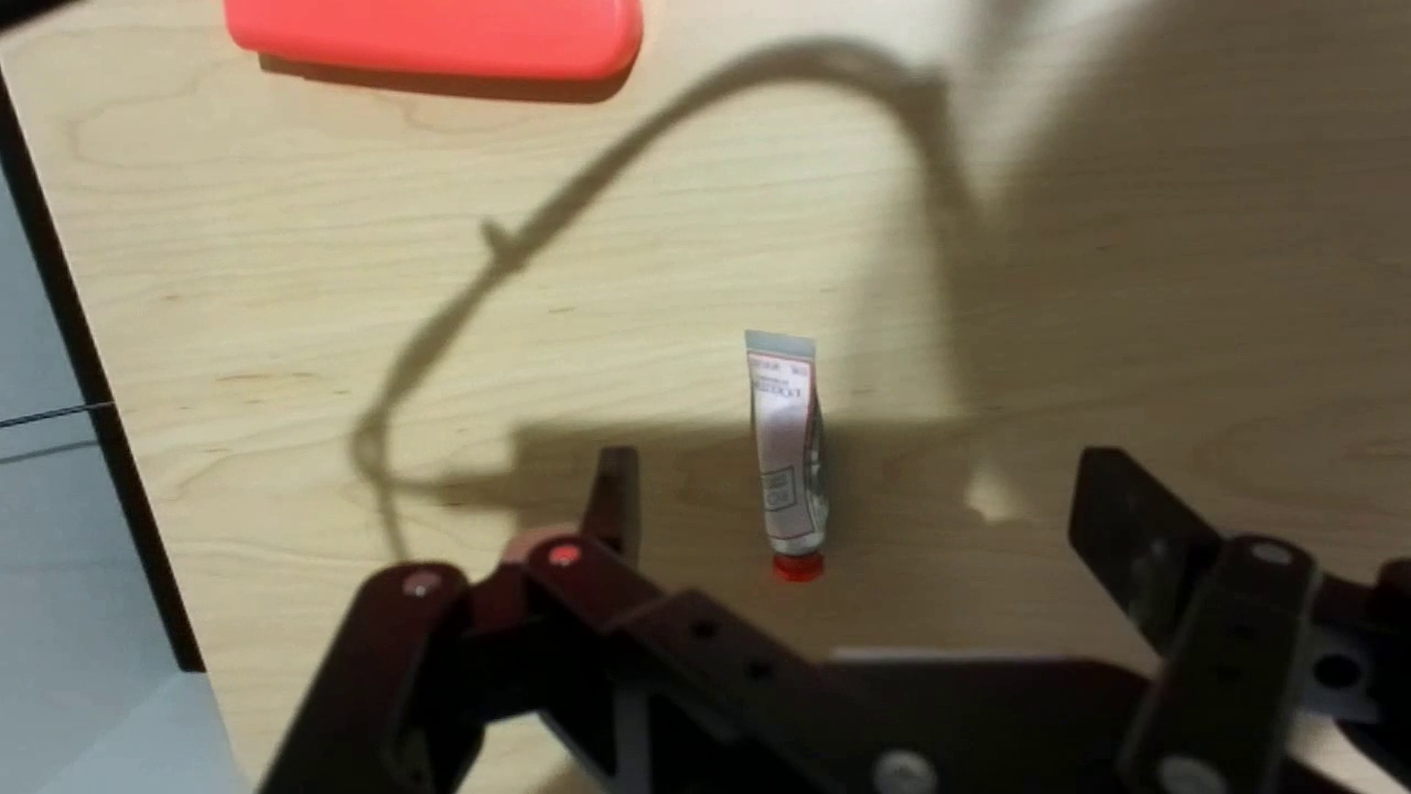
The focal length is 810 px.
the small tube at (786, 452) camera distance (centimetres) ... 24
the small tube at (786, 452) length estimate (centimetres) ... 8
